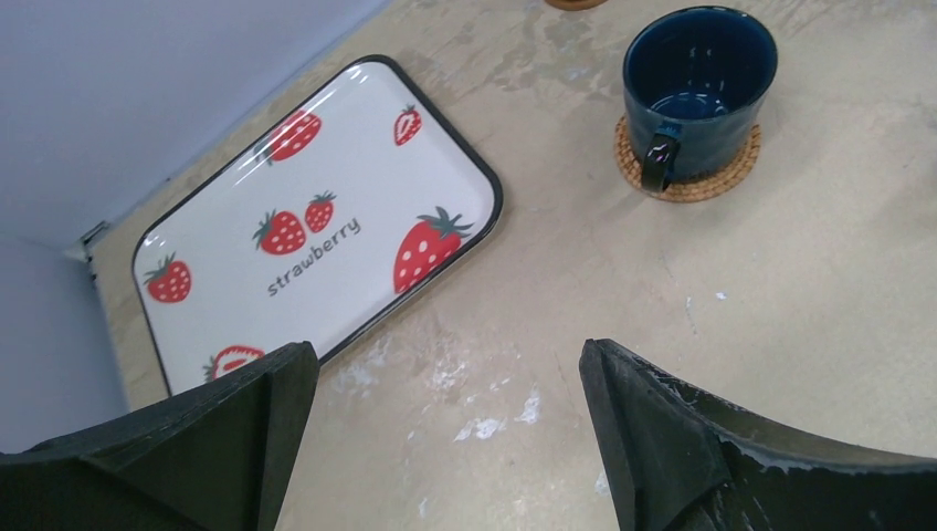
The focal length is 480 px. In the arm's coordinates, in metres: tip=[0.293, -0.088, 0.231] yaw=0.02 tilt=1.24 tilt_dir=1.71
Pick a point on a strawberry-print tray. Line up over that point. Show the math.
Strawberry-print tray: at (353, 204)
Going straight down, the gripper lands at: (558, 415)
Error right in the picture ≈ -0.182 m
Error up in the picture ≈ 0.198 m
Picture right, in the arm's axes = (cos(yaw), sin(yaw)) = (cos(0.02), sin(0.02)) = (1.000, 0.020)
Picture up, in the arm's axes = (-sin(yaw), cos(yaw)) = (-0.020, 1.000)
Move = error right * picture right + error up * picture up = -0.182 * (1.000, 0.020) + 0.198 * (-0.020, 1.000) = (-0.186, 0.194) m
Goal = tip + move = (0.293, -0.088) + (-0.186, 0.194) = (0.107, 0.106) m
Distance to move = sqrt((-0.186)^2 + 0.194^2) = 0.269 m
Lined up to begin with (within 0.02 m)? 0.269 >= 0.02, so no
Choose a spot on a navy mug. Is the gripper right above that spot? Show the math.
Navy mug: at (701, 58)
Going straight down, the gripper lands at: (558, 415)
Error right in the picture ≈ 0.127 m
Error up in the picture ≈ 0.235 m
Picture right, in the arm's axes = (cos(yaw), sin(yaw)) = (cos(0.02), sin(0.02)) = (1.000, 0.020)
Picture up, in the arm's axes = (-sin(yaw), cos(yaw)) = (-0.020, 1.000)
Move = error right * picture right + error up * picture up = 0.127 * (1.000, 0.020) + 0.235 * (-0.020, 1.000) = (0.122, 0.238) m
Goal = tip + move = (0.293, -0.088) + (0.122, 0.238) = (0.415, 0.150) m
Distance to move = sqrt(0.122^2 + 0.238^2) = 0.267 m
Lined up (within 0.02 m)? 0.267 >= 0.02, so no
